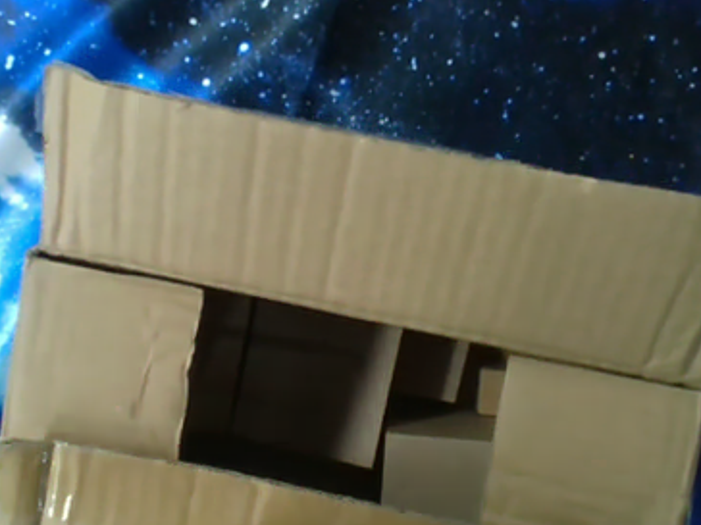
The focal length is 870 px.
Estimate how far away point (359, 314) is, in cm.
25.7
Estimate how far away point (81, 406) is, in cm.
26.8
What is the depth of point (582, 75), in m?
0.38
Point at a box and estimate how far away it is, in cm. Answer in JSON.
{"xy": [266, 245], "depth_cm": 25.1}
